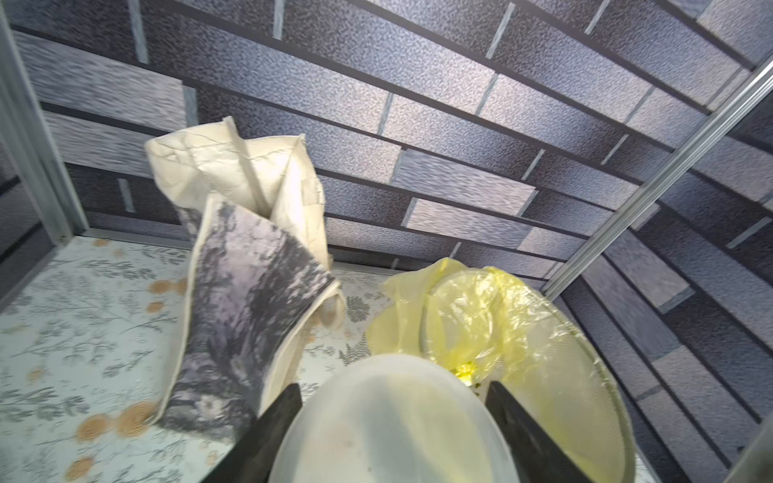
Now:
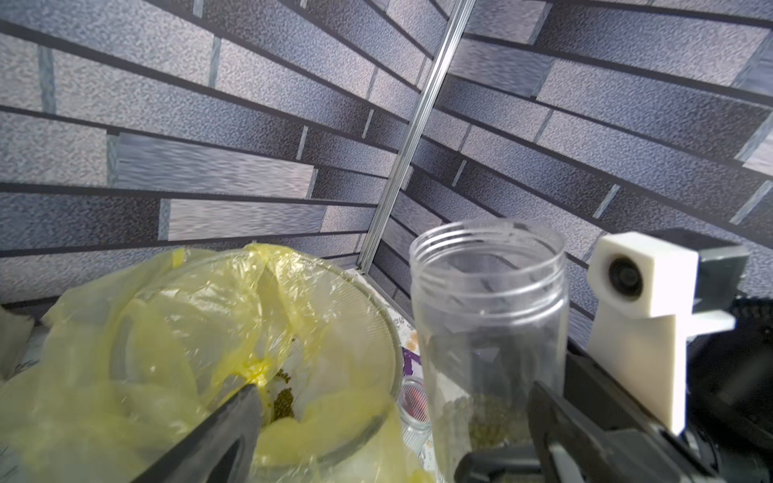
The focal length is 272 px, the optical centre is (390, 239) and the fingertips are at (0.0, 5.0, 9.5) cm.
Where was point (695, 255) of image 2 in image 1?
out of view
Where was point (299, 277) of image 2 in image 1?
[523, 310]
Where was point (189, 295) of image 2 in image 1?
[451, 300]
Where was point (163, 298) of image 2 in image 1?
[438, 297]
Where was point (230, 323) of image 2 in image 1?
[471, 330]
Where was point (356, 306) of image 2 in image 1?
[571, 361]
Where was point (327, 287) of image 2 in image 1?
[549, 330]
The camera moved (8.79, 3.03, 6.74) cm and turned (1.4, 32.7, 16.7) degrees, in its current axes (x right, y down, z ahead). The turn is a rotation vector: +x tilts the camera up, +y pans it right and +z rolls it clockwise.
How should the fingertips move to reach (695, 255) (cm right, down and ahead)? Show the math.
In image 1: out of view, so can't triangulate
Depth by eye ≈ 11.1 cm
Right of the camera = (x − centre x) × depth / focal length = (695 − 390) × 11.1 / 272 = 12.4 cm
Down from the camera = (y − centre y) × depth / focal length = (255 − 239) × 11.1 / 272 = 0.7 cm
Offset = (right, down, depth) − fingertips = (12.4, 0.7, 11.1) − (0.0, 5.0, 9.5) = (12.4, -4.3, 1.6) cm
Would the fingertips close on that exact spot? no
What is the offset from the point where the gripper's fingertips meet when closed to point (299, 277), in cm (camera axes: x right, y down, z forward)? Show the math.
In image 1: (523, 310)
Lens distortion: small
Without the rotation = (523, 310) rotated by (-1.4, -32.7, -16.7) degrees = (374, 293)
Shift in x = 374 − 299 = 75 px
Pixels from centre = 374 − 390 = -16 px
Depth = (focal length × move right − pixels from centre × move ahead) / shift = (272 × 8.79 − (-16) × 6.74) / 75 = (2390.88 − (-107.84)) / 75 = 2498.72 / 75 = 33.3 cm
Right of the camera ≈ -11.2 cm
Down from the camera ≈ 4.3 cm
Offset = (right, down, depth) − fingertips = (-11.2, 4.3, 33.3) − (0.0, 5.0, 9.5) = (-11.2, -0.7, 23.8) cm
Would the fingertips close on that exact spot? no
